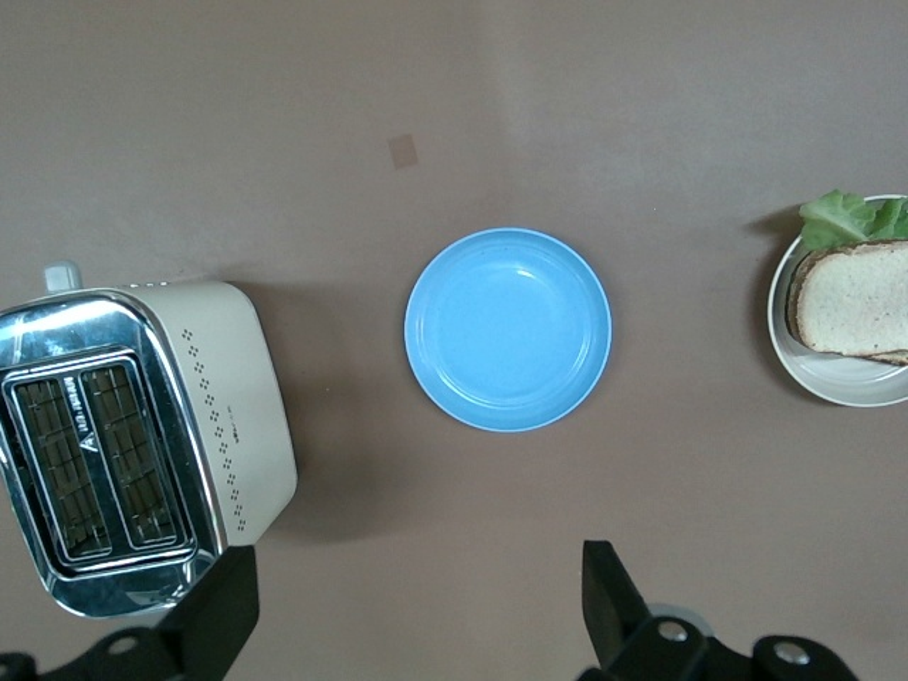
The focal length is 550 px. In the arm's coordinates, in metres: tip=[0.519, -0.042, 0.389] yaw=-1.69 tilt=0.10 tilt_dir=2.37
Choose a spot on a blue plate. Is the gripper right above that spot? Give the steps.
Blue plate: pixel (508, 318)
Going straight down, the gripper lands at: (472, 342)
Offset right in the image ≈ 0.036 m
Offset up in the image ≈ 0.024 m
Image right, in the arm's axes = (cos(yaw), sin(yaw)) = (cos(-1.69), sin(-1.69)) = (-0.119, -0.993)
Image up, in the arm's axes = (-sin(yaw), cos(yaw)) = (0.993, -0.119)
Move = offset right * image right + offset up * image up = 0.036 * (-0.119, -0.993) + 0.024 * (0.993, -0.119) = (0.020, -0.039) m
Target = tip + move = (0.519, -0.042) + (0.020, -0.039) = (0.539, -0.081) m
Length of the move = sqrt(0.020^2 + (-0.039)^2) = 0.044 m
Lined up (within 0.02 m)? 0.044 >= 0.02, so no
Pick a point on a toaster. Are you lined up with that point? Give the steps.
Toaster: pixel (146, 450)
Going straight down, the gripper lands at: (472, 342)
Offset right in the image ≈ -0.249 m
Offset up in the image ≈ -0.057 m
Image right, in the arm's axes = (cos(yaw), sin(yaw)) = (cos(-1.69), sin(-1.69)) = (-0.119, -0.993)
Image up, in the arm's axes = (-sin(yaw), cos(yaw)) = (0.993, -0.119)
Move = offset right * image right + offset up * image up = -0.249 * (-0.119, -0.993) + (-0.057) * (0.993, -0.119) = (-0.027, 0.254) m
Target = tip + move = (0.519, -0.042) + (-0.027, 0.254) = (0.492, 0.212) m
Length of the move = sqrt((-0.027)^2 + 0.254^2) = 0.255 m
Lined up (within 0.02 m)? 0.255 >= 0.02, so no
